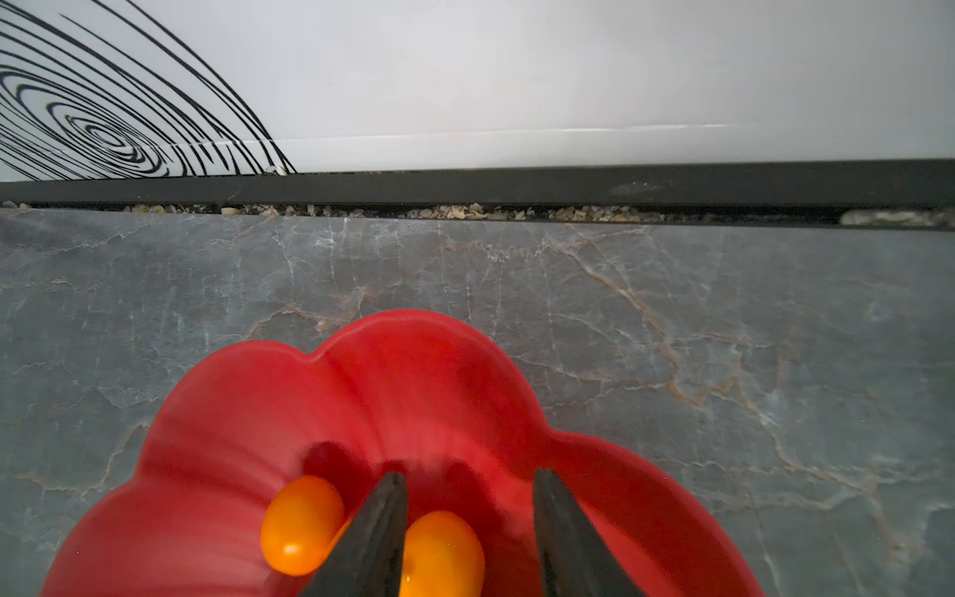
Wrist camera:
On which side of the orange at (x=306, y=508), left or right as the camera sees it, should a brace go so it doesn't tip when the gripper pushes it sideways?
Left.
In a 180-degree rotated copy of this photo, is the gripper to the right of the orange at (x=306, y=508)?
No.
